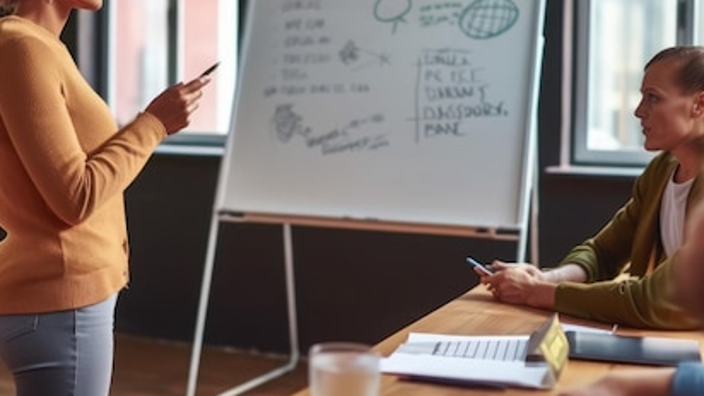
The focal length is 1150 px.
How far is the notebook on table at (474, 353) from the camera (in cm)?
147.3
